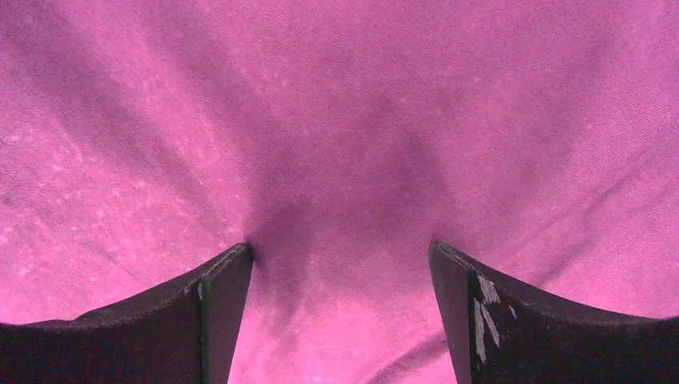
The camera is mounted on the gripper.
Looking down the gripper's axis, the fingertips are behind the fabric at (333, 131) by 1.2 in.
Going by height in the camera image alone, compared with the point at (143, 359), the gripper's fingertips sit higher.
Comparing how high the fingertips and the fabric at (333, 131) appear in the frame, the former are lower.
